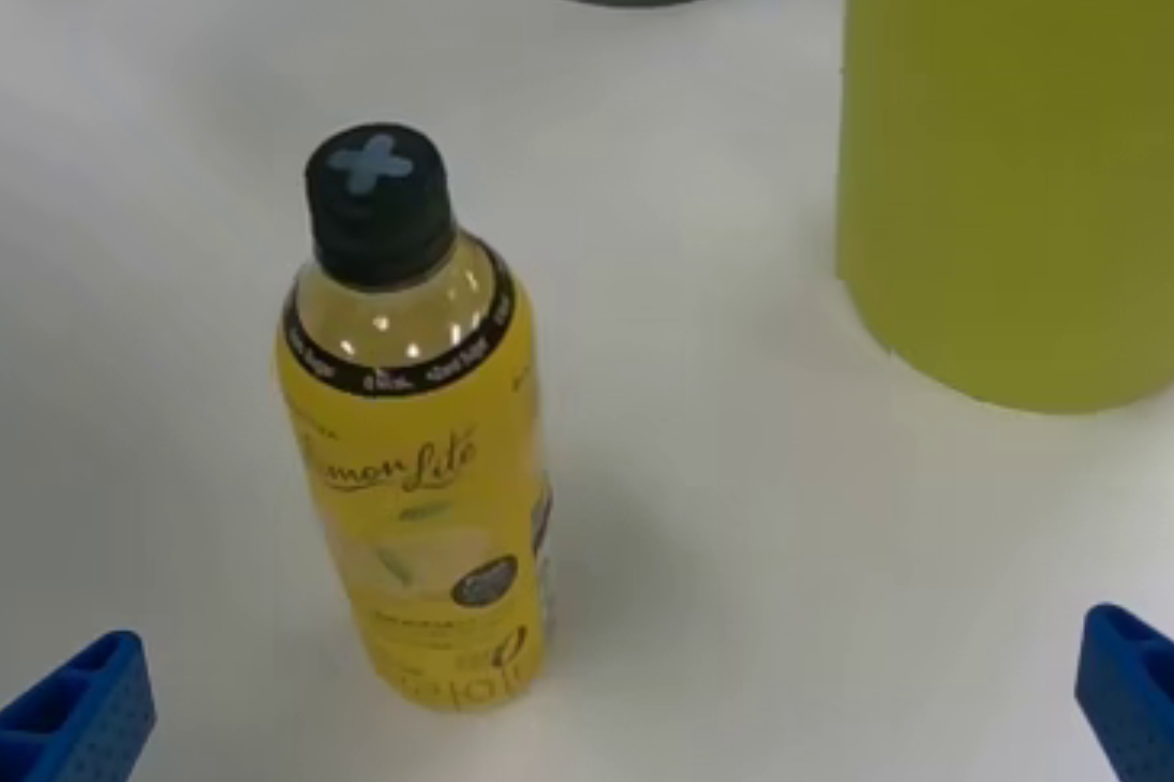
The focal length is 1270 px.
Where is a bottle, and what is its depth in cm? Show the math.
Position in the image: (416, 426)
Edges: (292, 431), (538, 403)
Apparent span = sqrt((538 - 292)^2 + (431 - 403)^2) = 248 px
Real span: about 6.0 cm
Distance from the camera = focal length * real span / apparent span = 1270 * 6.0 / 248 = 30.7 cm
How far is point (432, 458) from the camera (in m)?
0.299
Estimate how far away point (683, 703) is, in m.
0.407
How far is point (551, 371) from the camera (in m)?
0.500
